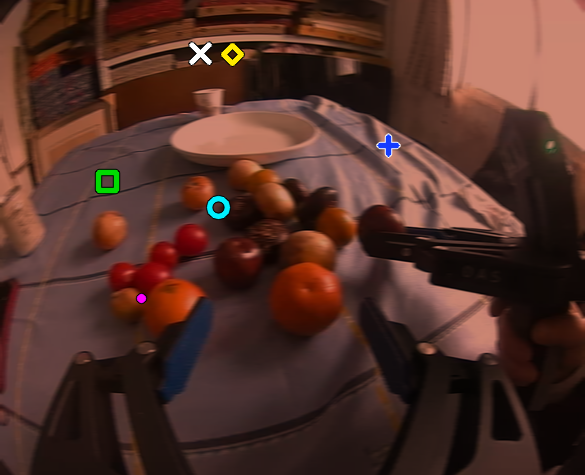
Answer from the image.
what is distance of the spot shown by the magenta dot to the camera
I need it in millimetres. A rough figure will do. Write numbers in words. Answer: One hundred fifty-five millimetres
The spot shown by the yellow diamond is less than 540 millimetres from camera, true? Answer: Nope
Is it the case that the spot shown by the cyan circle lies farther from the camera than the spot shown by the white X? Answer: Nope
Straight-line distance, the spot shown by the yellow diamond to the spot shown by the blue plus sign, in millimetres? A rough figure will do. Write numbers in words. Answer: One thousand two hundred sixty-three millimetres
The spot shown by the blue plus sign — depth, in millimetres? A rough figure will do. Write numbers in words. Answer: Four hundred fifty-two millimetres
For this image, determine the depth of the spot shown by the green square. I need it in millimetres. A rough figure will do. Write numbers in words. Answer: Three hundred fifteen millimetres
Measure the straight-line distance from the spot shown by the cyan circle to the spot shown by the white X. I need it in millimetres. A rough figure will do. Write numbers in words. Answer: One thousand four hundred twenty-six millimetres
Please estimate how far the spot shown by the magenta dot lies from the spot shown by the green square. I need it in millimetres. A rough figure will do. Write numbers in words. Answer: Two hundred ninety-seven millimetres
